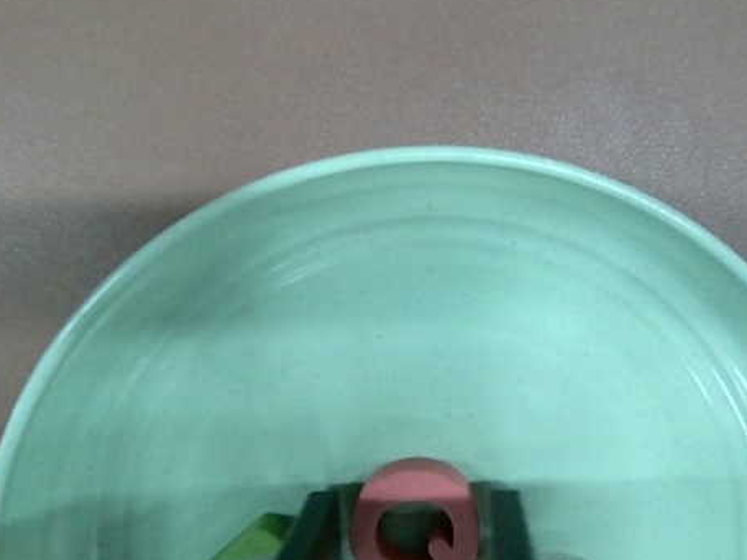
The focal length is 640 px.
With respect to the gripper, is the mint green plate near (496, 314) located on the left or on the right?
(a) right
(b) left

(a)

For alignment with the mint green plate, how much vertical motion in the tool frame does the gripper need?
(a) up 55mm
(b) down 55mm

(a)

